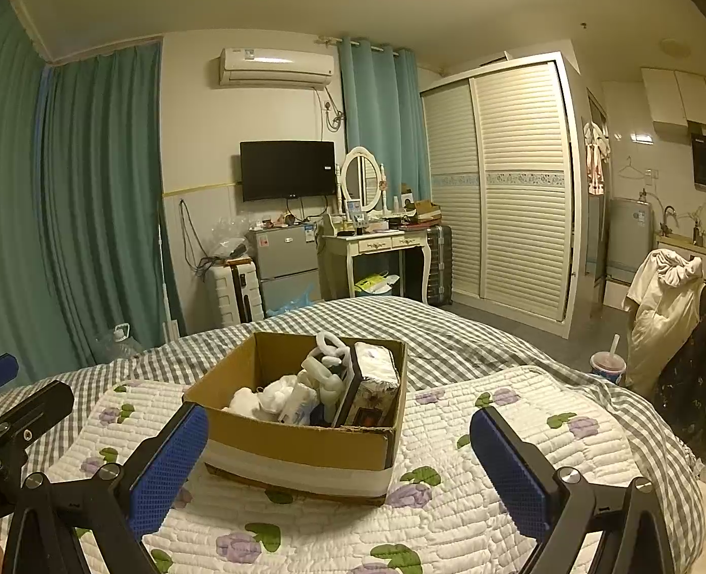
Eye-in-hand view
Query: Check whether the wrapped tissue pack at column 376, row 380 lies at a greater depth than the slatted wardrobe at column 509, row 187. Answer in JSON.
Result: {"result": false}
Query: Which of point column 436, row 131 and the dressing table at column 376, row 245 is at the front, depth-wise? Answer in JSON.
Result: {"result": "dressing table at column 376, row 245"}
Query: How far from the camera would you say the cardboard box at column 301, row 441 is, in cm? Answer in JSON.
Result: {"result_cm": 23.5}
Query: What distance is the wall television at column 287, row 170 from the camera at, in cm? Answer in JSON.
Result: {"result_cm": 205.2}
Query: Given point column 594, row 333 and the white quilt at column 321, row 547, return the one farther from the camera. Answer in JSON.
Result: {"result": "point column 594, row 333"}
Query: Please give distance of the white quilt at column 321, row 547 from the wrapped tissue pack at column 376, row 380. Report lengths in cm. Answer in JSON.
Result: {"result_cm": 16.8}
